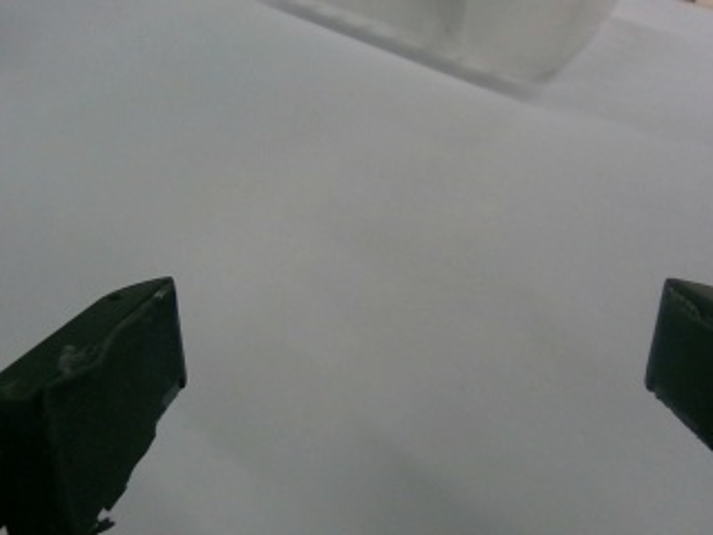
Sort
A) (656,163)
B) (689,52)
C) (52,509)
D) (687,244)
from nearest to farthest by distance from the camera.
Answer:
(52,509)
(687,244)
(656,163)
(689,52)

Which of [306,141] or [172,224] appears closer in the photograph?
[172,224]

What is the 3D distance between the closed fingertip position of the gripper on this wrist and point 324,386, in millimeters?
78

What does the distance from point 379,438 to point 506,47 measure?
0.249 m

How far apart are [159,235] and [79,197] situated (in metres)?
0.052

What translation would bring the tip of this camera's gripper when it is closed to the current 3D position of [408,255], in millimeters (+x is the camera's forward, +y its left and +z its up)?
(101, -11, 12)

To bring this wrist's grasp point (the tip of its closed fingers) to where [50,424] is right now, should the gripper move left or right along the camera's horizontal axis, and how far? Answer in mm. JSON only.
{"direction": "left", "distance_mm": 49}

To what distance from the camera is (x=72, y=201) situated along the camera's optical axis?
0.777 feet

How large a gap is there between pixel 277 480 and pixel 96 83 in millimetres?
265

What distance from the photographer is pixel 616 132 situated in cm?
26.4

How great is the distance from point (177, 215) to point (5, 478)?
0.183 meters

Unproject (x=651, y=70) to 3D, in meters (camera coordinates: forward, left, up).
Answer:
(0.304, -0.190, 0.127)

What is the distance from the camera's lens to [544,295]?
0.199 meters

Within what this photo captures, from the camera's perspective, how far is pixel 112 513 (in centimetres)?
15.2

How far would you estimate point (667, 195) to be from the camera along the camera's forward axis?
0.766 ft

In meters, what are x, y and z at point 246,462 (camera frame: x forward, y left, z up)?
(0.161, 0.036, -0.065)

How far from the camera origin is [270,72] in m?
0.306

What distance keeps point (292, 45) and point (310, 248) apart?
17.9 cm

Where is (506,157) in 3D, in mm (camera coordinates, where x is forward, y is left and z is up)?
(252, -79, 58)

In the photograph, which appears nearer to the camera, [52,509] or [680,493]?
[52,509]

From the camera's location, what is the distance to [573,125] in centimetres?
26.8

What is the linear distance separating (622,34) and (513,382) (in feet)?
0.956

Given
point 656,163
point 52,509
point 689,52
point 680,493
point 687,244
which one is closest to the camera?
point 52,509

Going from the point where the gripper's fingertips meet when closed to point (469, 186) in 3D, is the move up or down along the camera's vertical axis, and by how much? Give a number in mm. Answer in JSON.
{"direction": "up", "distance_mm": 47}

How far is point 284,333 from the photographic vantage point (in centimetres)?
19.1

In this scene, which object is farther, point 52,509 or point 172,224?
point 172,224

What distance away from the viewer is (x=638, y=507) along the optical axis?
15.0cm
